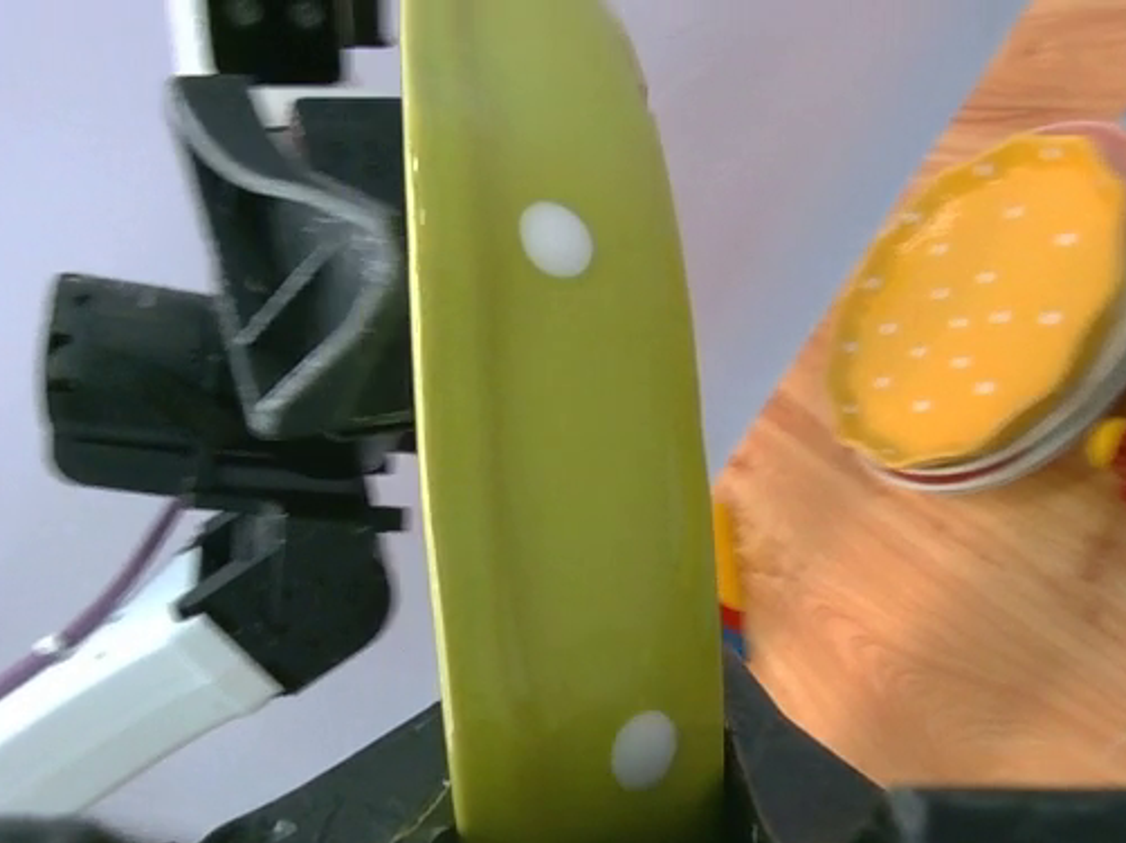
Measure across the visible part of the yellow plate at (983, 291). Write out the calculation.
Physical span: about 19.2 cm
Edge pixels: (885, 464), (1075, 138)
Apparent span = sqrt((1075 - 885)^2 + (464 - 138)^2) = 377 px
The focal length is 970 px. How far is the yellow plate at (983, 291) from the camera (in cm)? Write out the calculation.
Depth = focal length * physical span / apparent span = 970 * 19.2 / 377 = 49.4 cm
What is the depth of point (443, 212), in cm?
8.1
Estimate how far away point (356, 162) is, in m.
0.279
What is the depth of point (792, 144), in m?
0.716
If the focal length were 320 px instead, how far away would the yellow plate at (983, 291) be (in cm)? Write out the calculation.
Depth = focal length * physical span / apparent span = 320 * 19.2 / 377 = 16.3 cm
